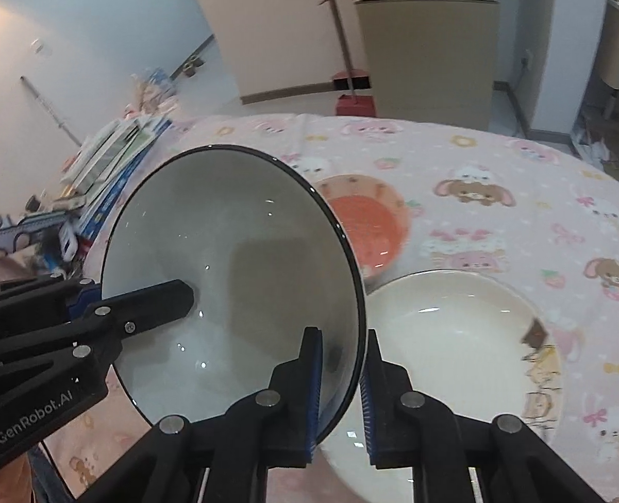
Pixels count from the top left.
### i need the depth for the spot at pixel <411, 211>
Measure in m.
~0.346m

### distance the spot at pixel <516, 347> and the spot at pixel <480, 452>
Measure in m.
~0.214m

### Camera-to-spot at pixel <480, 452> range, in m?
~0.057m

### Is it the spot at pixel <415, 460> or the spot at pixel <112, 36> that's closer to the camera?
the spot at pixel <415, 460>

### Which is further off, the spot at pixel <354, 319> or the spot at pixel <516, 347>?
the spot at pixel <516, 347>

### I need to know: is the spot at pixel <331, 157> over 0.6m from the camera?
no

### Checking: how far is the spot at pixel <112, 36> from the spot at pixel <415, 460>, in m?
~3.086m

